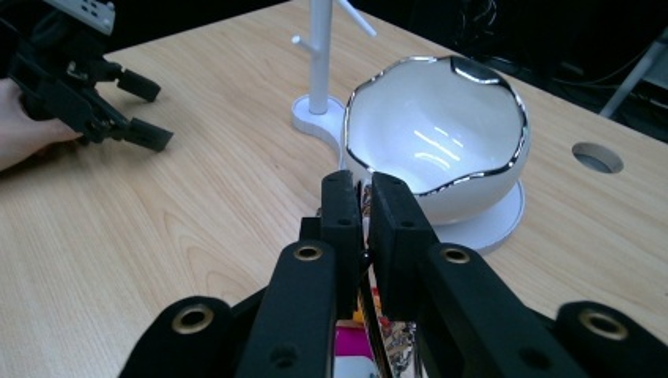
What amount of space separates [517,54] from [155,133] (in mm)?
1904

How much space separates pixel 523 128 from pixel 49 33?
35.5 cm

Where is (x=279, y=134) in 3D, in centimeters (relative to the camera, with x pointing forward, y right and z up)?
(36.9, -5.8, 5.8)

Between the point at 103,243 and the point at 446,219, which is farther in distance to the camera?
the point at 103,243

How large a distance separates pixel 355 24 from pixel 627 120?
1606 millimetres

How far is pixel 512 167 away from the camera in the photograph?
21.6 cm

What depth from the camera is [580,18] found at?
1.227 metres

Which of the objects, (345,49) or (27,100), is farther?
(345,49)

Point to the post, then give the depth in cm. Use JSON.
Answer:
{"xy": [319, 54], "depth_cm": 32.2}

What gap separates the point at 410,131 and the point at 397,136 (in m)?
0.013

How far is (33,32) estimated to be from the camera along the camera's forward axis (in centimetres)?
26.5

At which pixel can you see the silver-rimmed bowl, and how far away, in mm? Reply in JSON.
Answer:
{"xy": [437, 148], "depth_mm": 308}

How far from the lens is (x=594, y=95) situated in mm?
1618

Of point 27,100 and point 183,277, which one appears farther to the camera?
point 27,100

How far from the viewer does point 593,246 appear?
28.7 centimetres

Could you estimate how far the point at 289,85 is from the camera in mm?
433

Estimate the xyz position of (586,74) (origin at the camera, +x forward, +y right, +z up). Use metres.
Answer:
(1.709, 1.275, 0.574)

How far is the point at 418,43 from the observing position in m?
0.527

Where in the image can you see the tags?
(356, 350)

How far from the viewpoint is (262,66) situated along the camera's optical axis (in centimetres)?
46.2
